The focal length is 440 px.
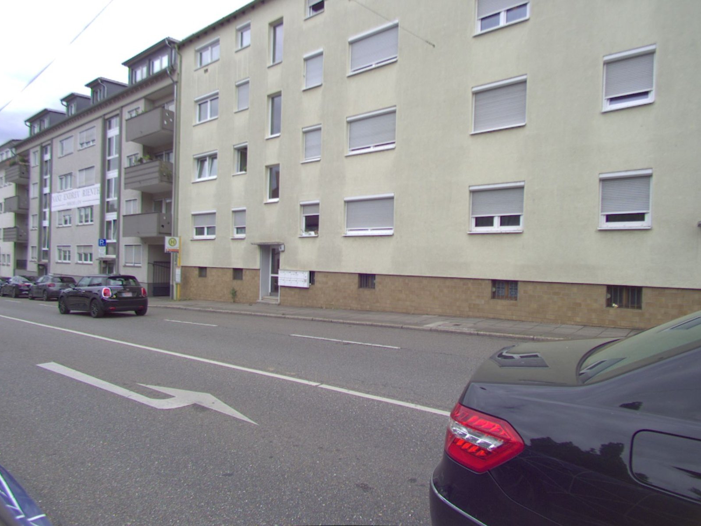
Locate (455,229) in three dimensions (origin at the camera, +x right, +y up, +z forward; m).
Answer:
(3.23, 1.01, 13.39)

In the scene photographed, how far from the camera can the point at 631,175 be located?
10.7 m

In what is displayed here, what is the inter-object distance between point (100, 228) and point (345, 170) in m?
21.5

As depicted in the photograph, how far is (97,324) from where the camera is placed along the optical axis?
12657 millimetres

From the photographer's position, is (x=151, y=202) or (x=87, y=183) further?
(x=87, y=183)

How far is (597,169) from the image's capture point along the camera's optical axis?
1106 cm

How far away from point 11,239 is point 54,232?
8177 millimetres

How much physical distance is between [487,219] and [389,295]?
4033 mm

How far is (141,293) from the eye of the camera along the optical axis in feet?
46.3

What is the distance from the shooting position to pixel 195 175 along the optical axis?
2282 centimetres

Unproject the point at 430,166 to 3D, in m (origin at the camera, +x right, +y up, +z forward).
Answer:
(2.57, 3.00, 14.00)

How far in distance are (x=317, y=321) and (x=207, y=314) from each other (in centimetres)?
563

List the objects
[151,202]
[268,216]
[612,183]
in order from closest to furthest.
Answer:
[612,183] → [268,216] → [151,202]

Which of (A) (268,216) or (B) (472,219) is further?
(A) (268,216)

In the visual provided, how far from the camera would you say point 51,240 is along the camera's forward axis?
3585 centimetres

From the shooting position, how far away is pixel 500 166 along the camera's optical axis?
12.6 meters

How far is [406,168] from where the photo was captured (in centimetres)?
1453

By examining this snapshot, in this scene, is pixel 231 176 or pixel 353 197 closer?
pixel 353 197

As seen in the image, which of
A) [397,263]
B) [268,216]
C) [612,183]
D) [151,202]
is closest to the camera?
[612,183]

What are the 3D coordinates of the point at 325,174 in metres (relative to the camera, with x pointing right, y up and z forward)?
(-0.97, 3.31, 16.84)

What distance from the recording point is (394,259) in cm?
1479

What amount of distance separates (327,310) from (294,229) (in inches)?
147

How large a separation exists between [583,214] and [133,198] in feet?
82.4
